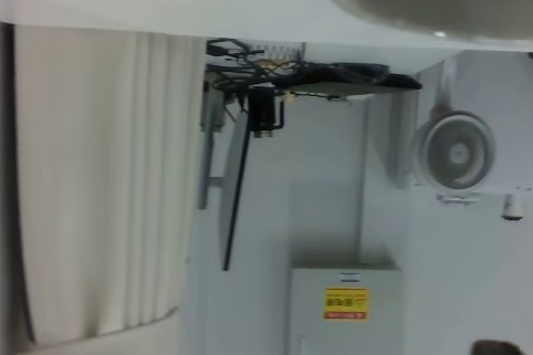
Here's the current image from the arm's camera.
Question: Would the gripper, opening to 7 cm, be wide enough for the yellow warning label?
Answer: nope

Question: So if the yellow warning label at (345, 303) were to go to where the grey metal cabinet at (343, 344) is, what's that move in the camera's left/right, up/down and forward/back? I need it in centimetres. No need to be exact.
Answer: 1 cm to the left / 13 cm down / 2 cm forward

